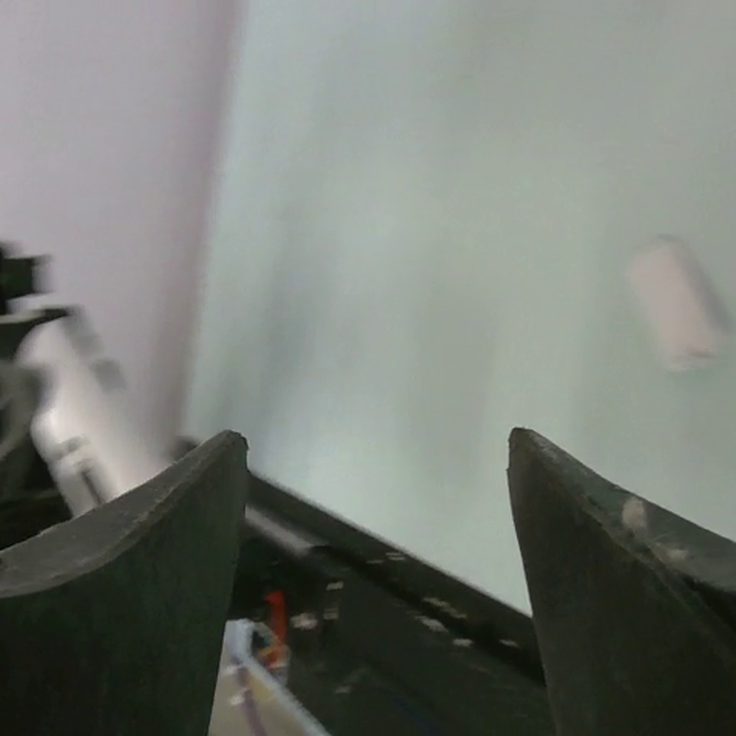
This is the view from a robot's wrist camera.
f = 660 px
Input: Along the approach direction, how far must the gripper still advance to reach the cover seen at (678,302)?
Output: about 12.6 cm
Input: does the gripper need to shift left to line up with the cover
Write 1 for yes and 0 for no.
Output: 0
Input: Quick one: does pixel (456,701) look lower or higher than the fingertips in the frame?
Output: lower
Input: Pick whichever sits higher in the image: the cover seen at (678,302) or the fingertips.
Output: the cover seen at (678,302)
